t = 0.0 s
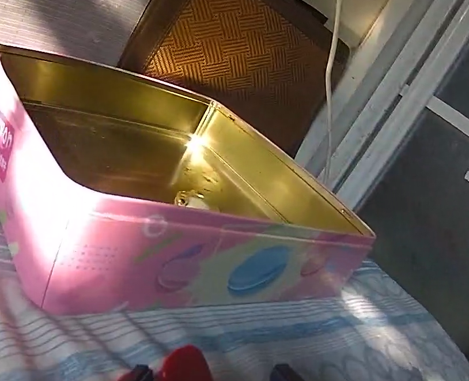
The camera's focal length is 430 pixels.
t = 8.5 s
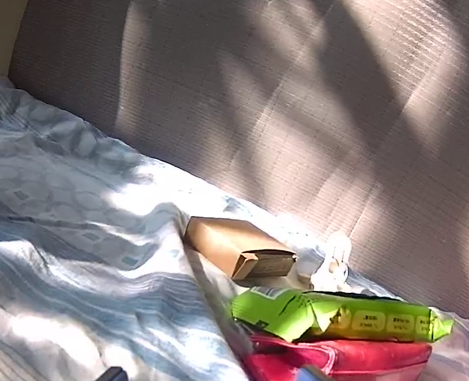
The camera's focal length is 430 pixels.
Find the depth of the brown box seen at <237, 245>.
12.6 inches

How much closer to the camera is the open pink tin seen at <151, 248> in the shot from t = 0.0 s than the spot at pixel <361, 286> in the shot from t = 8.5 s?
7.8 inches

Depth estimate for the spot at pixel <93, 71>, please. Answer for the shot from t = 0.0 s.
18.1 inches

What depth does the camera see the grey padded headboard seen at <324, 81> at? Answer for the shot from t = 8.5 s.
16.2 inches

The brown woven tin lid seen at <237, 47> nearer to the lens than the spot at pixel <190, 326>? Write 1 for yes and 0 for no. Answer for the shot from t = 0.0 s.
0

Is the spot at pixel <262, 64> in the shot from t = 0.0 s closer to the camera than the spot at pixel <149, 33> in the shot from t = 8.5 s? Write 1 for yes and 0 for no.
0

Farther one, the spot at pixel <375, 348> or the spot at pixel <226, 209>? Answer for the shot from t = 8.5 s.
the spot at pixel <226, 209>

